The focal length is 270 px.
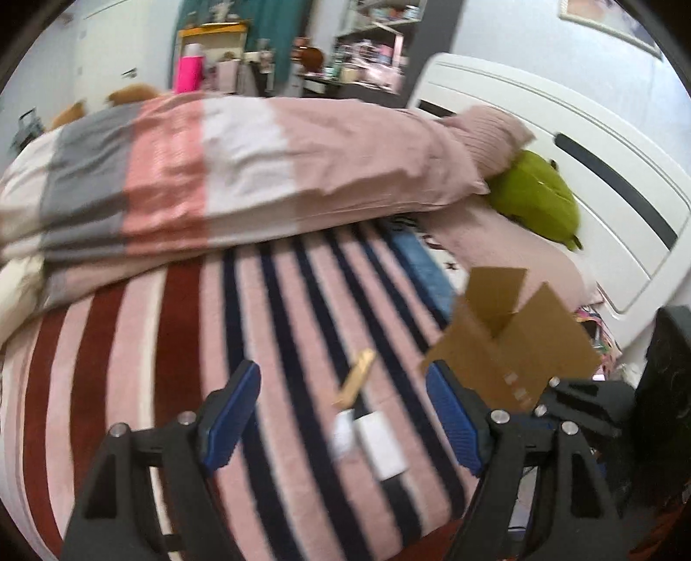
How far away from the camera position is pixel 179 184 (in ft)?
1.22

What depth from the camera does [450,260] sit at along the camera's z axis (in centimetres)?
58.0

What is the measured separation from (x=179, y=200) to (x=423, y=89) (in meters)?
1.36

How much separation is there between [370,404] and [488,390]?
154 millimetres

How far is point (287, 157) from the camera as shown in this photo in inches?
17.56

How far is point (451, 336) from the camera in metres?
0.29

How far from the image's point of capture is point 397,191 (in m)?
0.53

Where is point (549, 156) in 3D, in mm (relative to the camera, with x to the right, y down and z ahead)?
(685, -428, 627)

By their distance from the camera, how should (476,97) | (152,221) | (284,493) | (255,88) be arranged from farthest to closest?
(255,88)
(476,97)
(152,221)
(284,493)

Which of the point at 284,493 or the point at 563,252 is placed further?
the point at 563,252

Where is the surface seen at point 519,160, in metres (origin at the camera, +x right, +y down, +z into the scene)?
(0.498, -0.350, 0.588)

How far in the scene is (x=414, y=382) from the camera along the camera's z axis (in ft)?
1.14

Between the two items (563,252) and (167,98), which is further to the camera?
(563,252)

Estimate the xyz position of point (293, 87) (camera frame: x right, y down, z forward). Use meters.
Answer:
(-0.520, -1.964, 2.149)

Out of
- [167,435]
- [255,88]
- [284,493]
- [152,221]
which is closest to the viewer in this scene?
[167,435]

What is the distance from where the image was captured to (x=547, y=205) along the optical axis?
1.779 feet

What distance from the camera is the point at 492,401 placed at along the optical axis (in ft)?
0.70

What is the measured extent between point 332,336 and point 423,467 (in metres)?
0.23

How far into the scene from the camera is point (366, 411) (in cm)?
30.6

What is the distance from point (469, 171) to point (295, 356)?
50.6 centimetres

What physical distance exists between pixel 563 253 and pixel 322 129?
0.67 meters

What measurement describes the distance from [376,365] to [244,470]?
224mm

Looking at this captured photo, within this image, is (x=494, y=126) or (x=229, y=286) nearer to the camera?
(x=229, y=286)
